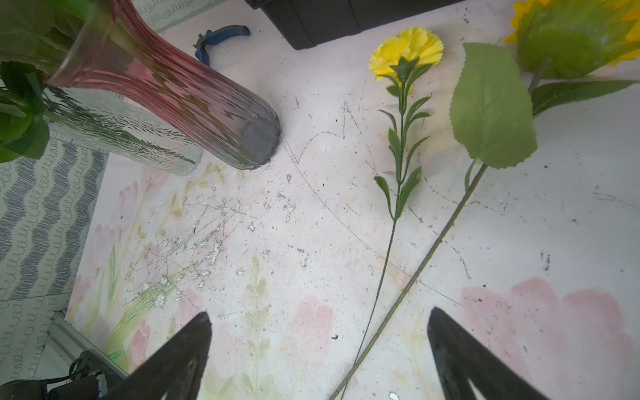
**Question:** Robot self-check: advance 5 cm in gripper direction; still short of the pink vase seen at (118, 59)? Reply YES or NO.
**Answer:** YES

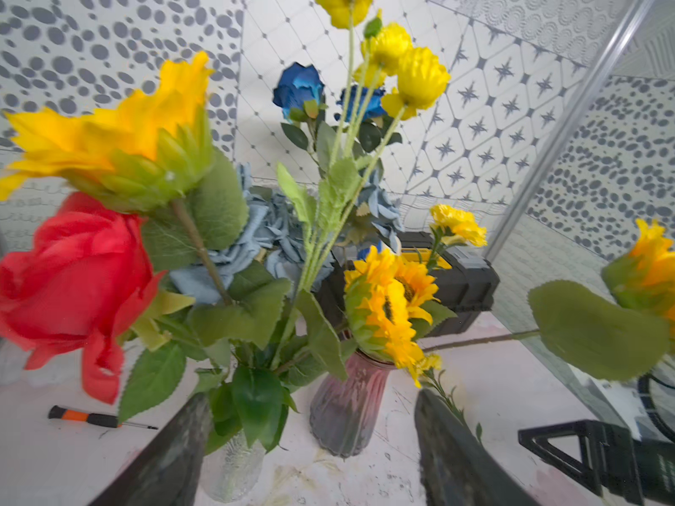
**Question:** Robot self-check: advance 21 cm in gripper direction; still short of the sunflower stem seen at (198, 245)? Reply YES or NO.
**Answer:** NO

